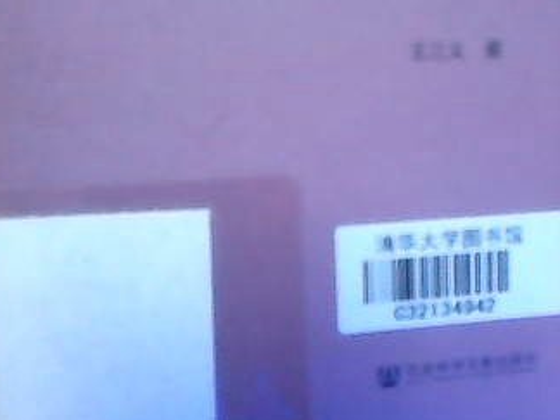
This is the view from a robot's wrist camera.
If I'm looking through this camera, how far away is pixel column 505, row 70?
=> 12.6 centimeters
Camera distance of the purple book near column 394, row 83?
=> 12.5 centimeters
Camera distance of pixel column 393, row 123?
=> 12.6 centimeters
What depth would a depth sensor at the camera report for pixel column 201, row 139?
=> 12.4 centimeters
